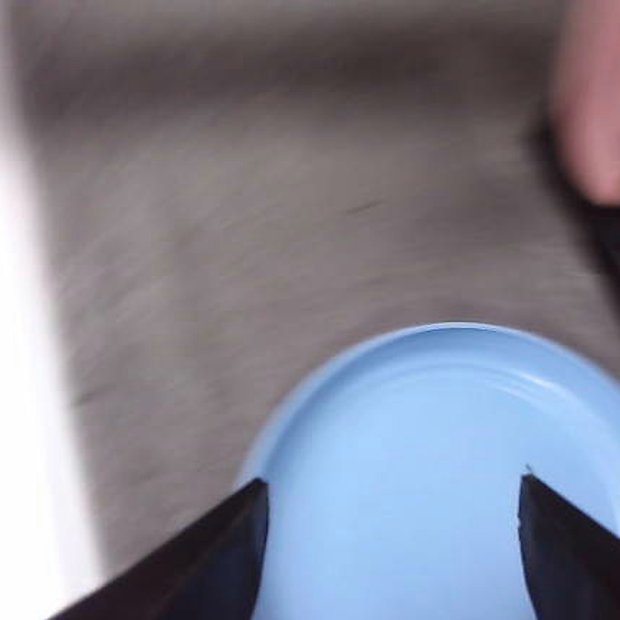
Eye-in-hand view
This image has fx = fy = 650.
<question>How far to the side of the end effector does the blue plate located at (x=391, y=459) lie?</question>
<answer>0.001 m to the left</answer>
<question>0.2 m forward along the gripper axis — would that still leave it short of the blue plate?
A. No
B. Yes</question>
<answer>A. No</answer>
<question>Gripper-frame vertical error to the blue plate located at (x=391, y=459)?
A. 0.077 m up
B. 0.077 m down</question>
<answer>B. 0.077 m down</answer>
